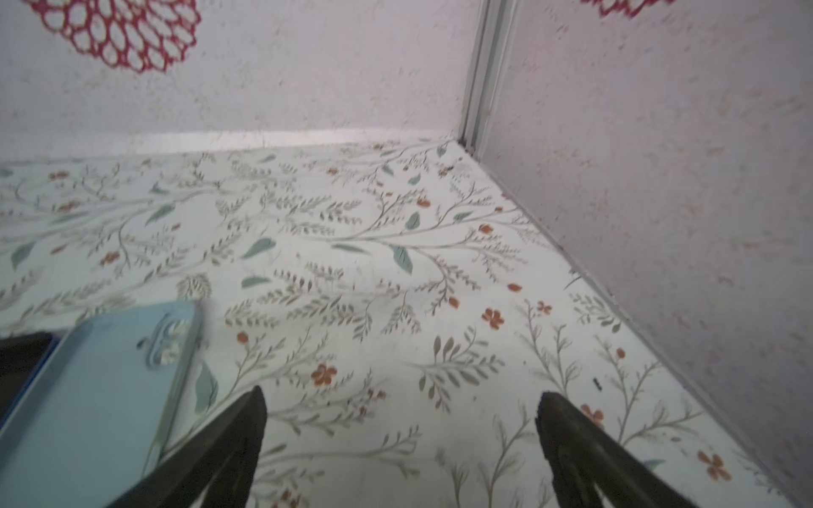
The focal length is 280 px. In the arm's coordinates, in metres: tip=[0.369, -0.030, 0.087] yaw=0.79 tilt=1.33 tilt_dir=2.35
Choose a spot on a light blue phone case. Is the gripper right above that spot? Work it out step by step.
Light blue phone case: at (86, 431)
Where the gripper would land: (395, 477)
Gap right in the picture ≈ -0.166 m
Gap up in the picture ≈ 0.018 m
Picture right, in the arm's axes = (cos(yaw), sin(yaw)) = (cos(0.79), sin(0.79)) = (0.704, 0.710)
Picture up, in the arm's axes = (-sin(yaw), cos(yaw)) = (-0.710, 0.704)
Move = gap right × picture right + gap up × picture up = -0.166 × (0.704, 0.710) + 0.018 × (-0.710, 0.704) = (-0.130, -0.105) m
New position = tip + move = (0.369, -0.030) + (-0.130, -0.105) = (0.239, -0.135) m
Distance to move = √((-0.130)² + (-0.105)²) = 0.167 m
Lined up (within 0.02 m)? 0.167 ≥ 0.02, so no
